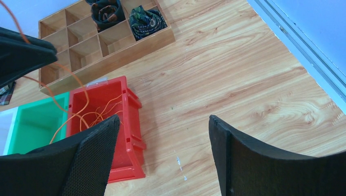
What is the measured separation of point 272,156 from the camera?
6.3cm

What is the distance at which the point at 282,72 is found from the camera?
342 millimetres

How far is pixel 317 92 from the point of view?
0.313 meters

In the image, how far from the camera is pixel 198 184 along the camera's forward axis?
30.0cm

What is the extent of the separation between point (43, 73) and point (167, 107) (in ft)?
1.101

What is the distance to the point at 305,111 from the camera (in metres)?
0.305

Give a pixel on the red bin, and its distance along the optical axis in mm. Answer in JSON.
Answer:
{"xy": [130, 106], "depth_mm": 329}

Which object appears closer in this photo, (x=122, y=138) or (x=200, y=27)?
(x=122, y=138)

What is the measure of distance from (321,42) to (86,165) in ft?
1.602

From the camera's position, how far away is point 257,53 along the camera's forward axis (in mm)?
371

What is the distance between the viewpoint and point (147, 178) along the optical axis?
32.3cm

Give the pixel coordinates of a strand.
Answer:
(88,100)

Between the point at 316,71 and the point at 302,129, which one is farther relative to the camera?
the point at 316,71

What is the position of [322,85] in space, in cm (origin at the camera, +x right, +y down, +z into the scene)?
(27.8, -2.1, 32.0)

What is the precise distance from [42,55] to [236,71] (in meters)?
0.328

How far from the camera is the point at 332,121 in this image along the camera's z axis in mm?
290

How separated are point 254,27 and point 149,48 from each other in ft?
0.808

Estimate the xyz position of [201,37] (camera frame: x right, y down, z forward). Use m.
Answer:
(0.073, -0.145, 0.422)

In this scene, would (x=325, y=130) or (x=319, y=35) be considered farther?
(x=319, y=35)
